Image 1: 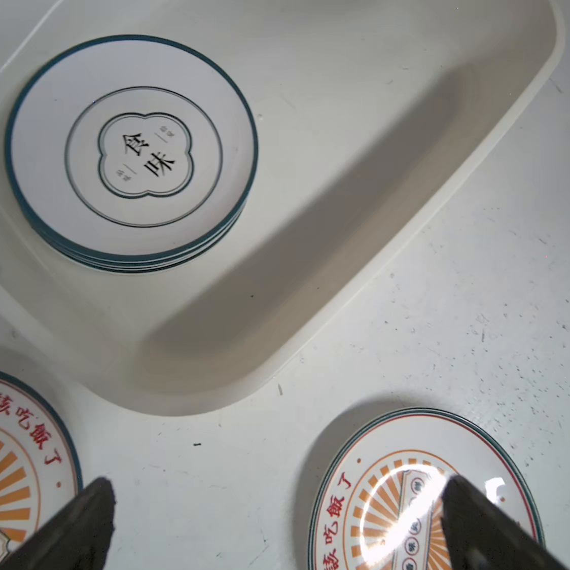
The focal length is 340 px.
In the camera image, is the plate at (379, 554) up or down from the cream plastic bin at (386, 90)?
down
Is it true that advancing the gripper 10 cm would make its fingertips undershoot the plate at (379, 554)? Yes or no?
no
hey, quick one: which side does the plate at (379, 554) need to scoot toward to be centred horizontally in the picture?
left
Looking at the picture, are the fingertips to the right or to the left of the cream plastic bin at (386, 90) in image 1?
left
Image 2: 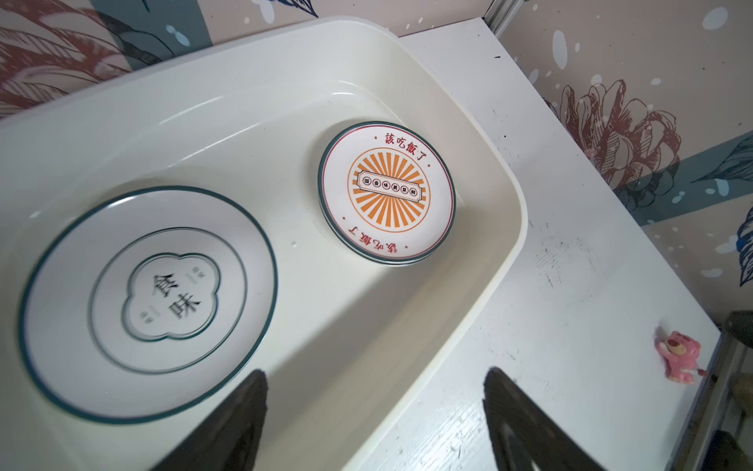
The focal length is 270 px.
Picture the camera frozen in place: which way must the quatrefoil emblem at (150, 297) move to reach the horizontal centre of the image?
right
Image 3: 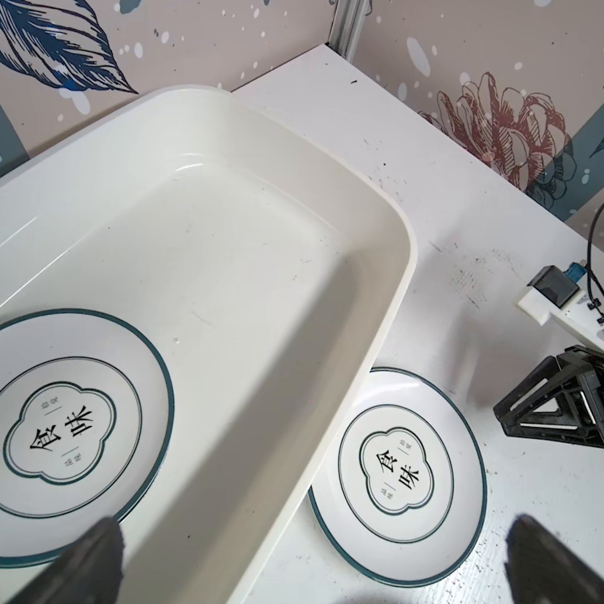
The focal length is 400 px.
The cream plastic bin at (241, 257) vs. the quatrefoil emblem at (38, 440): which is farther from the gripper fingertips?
the cream plastic bin
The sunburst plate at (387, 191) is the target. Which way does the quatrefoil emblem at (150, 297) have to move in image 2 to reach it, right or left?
right
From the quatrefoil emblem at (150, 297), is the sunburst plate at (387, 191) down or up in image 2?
up
